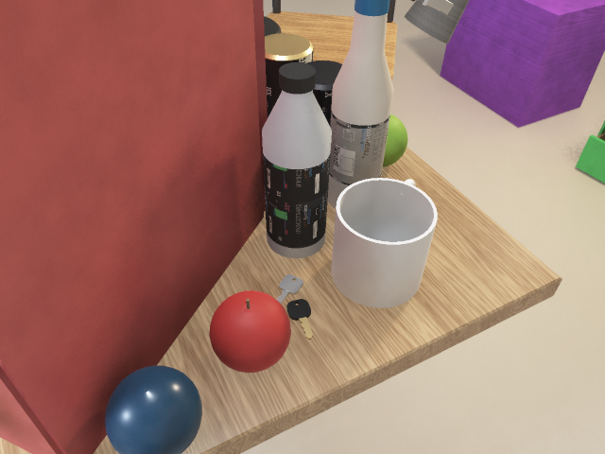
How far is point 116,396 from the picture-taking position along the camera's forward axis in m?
0.35

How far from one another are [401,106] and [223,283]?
1.87m

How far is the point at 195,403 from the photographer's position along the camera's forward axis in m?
0.36

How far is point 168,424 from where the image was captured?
0.34 meters

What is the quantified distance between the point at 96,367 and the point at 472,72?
219.9 cm

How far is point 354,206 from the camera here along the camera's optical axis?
49.8 centimetres

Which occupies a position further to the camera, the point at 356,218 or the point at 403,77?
the point at 403,77

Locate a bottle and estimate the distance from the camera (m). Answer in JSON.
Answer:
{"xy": [361, 102], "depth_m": 0.481}

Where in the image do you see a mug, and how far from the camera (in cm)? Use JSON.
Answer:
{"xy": [376, 261], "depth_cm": 43.8}

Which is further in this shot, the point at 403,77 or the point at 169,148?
the point at 403,77

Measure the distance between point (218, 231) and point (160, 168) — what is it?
0.13m

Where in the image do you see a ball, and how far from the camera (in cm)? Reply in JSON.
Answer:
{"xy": [153, 412], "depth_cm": 33.6}

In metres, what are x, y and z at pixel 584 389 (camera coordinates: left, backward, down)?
(-0.683, -1.243, 0.393)

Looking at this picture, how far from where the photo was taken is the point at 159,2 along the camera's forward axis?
30.6cm

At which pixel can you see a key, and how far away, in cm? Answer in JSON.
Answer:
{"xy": [301, 314], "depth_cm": 47.0}

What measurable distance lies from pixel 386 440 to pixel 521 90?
4.912 ft

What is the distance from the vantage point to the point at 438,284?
50.3 centimetres

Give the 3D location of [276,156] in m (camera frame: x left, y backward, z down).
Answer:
(0.023, -0.444, -0.061)

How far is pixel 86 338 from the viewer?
1.088 ft

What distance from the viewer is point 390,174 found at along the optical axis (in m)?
0.63

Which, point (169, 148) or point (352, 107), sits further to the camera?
point (352, 107)
